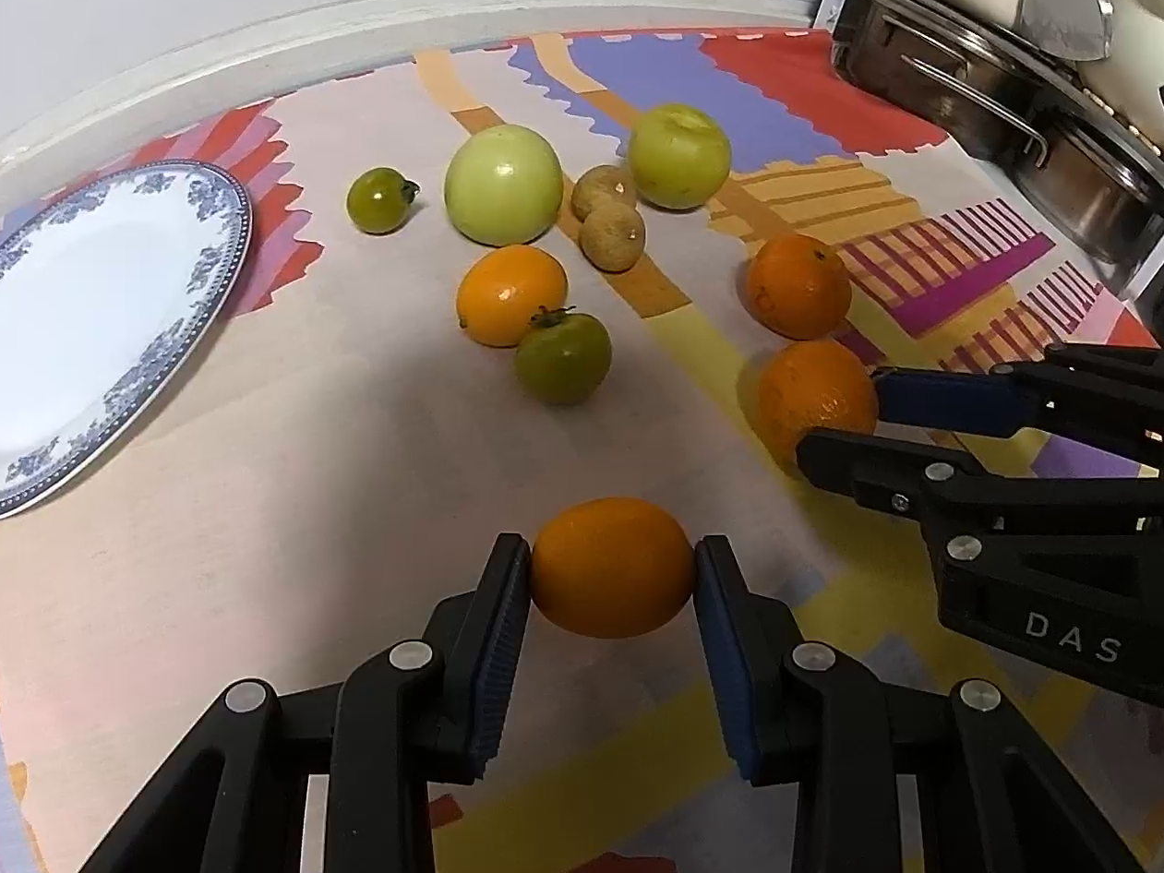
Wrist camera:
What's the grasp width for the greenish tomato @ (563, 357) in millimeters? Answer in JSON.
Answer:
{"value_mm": 27}
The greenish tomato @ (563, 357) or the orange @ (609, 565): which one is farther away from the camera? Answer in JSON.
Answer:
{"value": "greenish tomato"}
